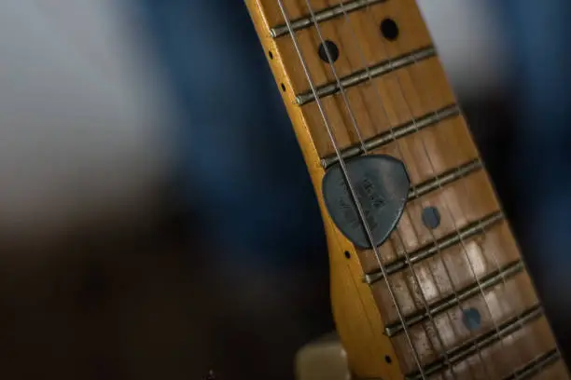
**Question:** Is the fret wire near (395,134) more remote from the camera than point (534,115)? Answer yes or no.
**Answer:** no

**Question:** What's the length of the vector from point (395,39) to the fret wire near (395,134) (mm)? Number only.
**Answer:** 33

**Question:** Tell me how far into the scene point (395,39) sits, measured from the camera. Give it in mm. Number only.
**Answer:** 375

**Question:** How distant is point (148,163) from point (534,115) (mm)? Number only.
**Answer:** 163

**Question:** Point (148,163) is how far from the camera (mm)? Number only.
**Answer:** 430

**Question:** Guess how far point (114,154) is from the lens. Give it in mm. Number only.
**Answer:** 425

